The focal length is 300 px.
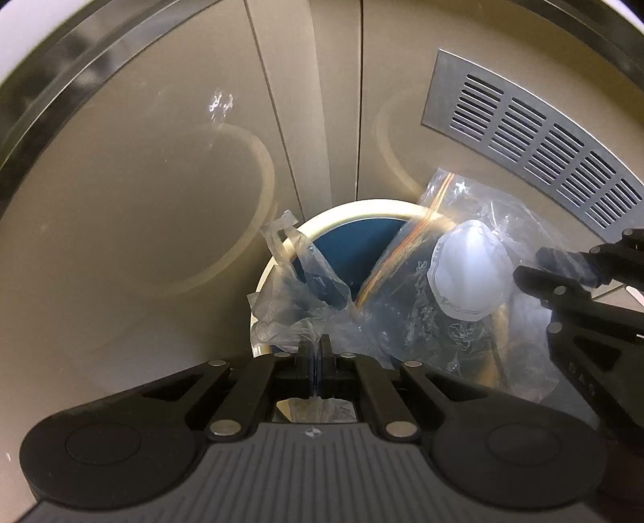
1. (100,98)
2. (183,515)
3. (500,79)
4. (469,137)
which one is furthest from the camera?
(469,137)

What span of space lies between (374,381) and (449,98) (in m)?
0.199

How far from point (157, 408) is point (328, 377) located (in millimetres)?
58

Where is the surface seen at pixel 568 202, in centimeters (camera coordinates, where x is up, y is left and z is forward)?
(5.6, -20.7, 18.1)

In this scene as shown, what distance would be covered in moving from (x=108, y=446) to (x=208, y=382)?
1.51 inches

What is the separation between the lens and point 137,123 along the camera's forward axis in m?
0.115

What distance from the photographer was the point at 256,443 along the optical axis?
2.15 inches

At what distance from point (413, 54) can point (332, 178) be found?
210 millimetres

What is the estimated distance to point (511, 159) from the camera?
0.190 meters

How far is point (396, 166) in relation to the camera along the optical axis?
0.925 feet

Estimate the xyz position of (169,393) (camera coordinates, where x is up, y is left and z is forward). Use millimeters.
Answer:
(-36, 43, 76)

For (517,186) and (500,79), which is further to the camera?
(517,186)

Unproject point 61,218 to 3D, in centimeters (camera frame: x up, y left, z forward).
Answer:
(2.5, 12.2, 10.4)

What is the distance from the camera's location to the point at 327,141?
11.86 inches

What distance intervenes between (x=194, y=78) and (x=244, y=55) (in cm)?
4.1

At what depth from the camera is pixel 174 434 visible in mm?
54

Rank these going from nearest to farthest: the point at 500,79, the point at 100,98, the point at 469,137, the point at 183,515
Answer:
the point at 183,515, the point at 100,98, the point at 500,79, the point at 469,137

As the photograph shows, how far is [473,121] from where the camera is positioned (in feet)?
0.600

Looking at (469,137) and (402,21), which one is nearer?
(402,21)

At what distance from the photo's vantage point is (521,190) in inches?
8.23

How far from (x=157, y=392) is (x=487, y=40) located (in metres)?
0.230

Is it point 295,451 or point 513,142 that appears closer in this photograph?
point 295,451

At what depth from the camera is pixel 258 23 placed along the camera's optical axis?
13.6 cm
